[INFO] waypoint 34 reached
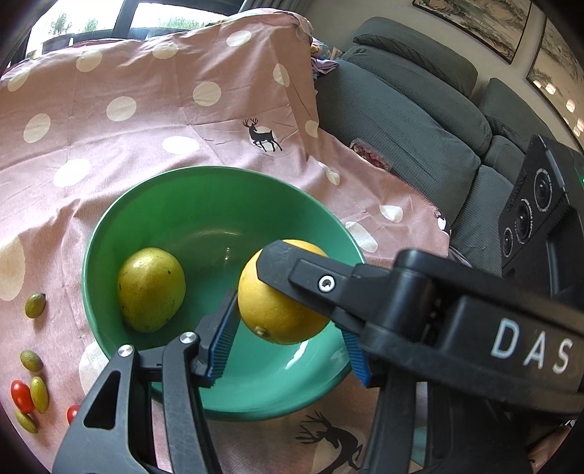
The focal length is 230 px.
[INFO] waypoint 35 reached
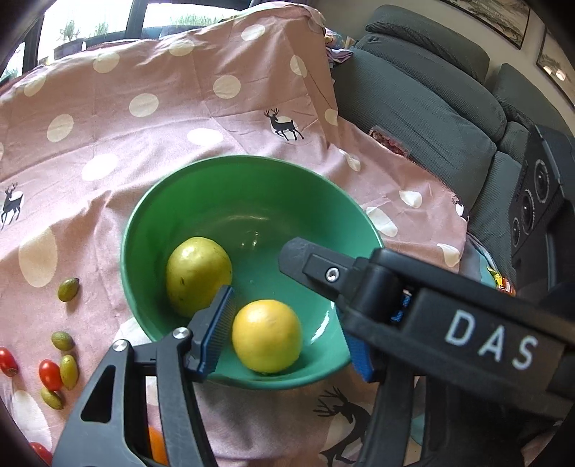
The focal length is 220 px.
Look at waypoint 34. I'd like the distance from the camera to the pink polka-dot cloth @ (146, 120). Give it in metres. 0.325 m
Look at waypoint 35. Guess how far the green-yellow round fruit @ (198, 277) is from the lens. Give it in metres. 0.146 m
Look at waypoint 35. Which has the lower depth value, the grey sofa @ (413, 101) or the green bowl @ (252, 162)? the green bowl
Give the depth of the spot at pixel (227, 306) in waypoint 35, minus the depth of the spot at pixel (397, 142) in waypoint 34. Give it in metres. -0.452 m
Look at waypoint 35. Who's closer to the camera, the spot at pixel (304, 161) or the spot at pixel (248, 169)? the spot at pixel (248, 169)
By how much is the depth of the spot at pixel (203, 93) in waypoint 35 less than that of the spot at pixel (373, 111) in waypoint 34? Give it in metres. 0.171 m
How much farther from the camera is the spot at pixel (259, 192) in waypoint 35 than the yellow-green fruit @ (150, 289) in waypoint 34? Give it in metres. 0.109 m
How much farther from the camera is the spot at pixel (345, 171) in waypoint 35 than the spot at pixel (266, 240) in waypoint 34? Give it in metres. 0.186 m
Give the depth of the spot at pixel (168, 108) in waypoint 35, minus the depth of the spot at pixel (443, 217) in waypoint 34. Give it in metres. -0.144 m
